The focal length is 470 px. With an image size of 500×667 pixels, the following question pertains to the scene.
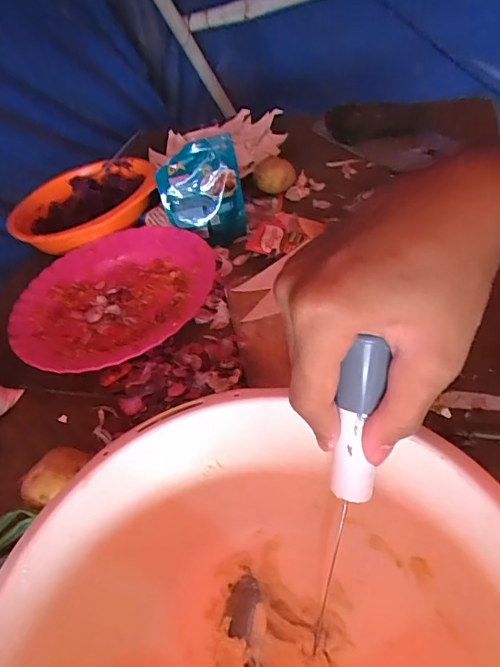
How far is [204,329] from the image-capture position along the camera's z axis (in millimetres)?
465

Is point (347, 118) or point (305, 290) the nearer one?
point (305, 290)

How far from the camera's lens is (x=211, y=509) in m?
0.299

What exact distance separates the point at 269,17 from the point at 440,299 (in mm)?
1502

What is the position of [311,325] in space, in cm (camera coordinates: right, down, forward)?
(2.3, -0.3, 17.8)

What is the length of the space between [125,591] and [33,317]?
0.323 m

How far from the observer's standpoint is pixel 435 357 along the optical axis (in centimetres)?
18.2

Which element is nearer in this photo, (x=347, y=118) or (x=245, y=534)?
(x=245, y=534)

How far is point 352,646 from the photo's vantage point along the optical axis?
255 mm

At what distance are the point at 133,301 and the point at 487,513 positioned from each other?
39.8 centimetres

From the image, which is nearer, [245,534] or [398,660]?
[398,660]

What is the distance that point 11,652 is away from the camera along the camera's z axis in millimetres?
212

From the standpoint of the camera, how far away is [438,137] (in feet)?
2.110

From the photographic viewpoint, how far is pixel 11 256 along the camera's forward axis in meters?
0.856

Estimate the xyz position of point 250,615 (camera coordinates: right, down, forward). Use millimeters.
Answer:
(0, 148, 246)

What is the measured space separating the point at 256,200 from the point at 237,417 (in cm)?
40.3

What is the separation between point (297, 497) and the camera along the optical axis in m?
0.297

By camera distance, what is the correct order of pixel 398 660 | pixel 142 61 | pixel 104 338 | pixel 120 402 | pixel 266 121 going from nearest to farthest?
pixel 398 660
pixel 120 402
pixel 104 338
pixel 266 121
pixel 142 61

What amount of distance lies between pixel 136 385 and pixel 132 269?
181 mm

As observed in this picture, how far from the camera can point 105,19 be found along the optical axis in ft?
3.461

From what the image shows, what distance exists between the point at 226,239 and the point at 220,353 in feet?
0.607

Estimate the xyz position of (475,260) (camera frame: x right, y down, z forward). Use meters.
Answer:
(0.083, -0.027, 0.174)

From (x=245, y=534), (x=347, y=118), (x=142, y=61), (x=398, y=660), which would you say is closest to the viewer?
(x=398, y=660)
